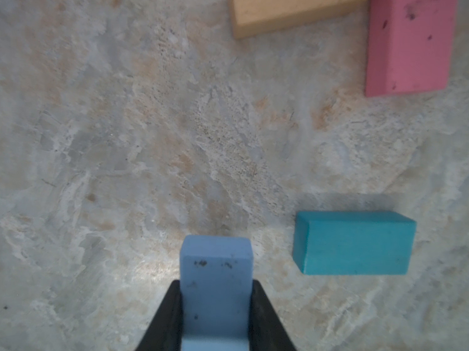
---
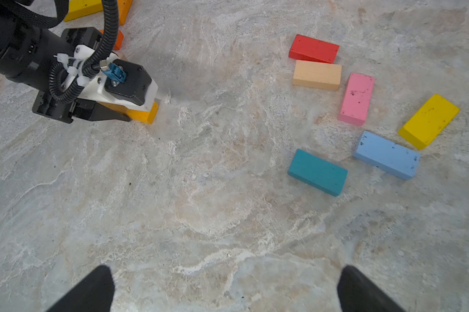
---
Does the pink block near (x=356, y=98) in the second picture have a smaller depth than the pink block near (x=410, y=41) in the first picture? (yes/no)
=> No
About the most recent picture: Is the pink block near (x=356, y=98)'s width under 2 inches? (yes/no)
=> Yes
